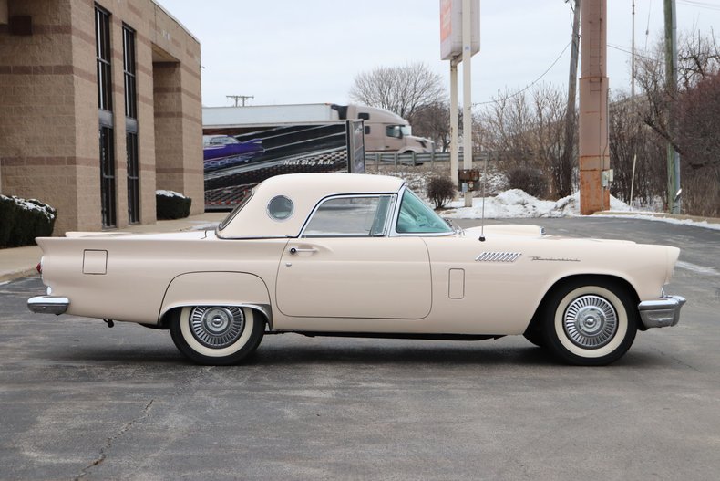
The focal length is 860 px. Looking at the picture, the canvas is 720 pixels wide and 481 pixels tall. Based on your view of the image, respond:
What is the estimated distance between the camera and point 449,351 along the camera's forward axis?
7684 millimetres

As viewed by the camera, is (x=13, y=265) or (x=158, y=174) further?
(x=158, y=174)

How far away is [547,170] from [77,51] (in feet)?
93.8

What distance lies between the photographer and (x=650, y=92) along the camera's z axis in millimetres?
32062

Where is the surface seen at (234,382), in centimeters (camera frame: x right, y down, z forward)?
(-92, 104, 632)

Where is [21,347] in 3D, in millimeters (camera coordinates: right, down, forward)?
(-3087, 972, 7883)

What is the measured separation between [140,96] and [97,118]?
5.73 meters

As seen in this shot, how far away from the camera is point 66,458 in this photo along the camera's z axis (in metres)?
4.54

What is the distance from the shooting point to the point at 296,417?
534 centimetres

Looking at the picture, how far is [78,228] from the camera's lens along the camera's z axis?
2227 centimetres

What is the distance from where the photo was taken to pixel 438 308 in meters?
6.71

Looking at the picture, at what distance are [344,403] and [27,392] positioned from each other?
87.7 inches

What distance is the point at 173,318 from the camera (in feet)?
22.5

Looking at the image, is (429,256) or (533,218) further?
(533,218)

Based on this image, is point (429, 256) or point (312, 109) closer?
point (429, 256)

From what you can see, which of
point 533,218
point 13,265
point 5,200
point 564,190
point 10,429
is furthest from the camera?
point 564,190

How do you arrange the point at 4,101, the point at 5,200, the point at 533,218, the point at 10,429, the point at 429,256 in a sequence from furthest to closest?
the point at 533,218 > the point at 4,101 > the point at 5,200 > the point at 429,256 > the point at 10,429

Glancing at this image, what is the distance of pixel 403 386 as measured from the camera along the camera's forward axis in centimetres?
622

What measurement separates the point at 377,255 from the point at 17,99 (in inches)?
707

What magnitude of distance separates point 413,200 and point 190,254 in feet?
6.06

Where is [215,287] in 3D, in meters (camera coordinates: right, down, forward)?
(-1.13, 0.36, 6.79)

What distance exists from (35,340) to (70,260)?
5.87ft

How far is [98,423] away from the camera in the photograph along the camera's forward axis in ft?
17.0
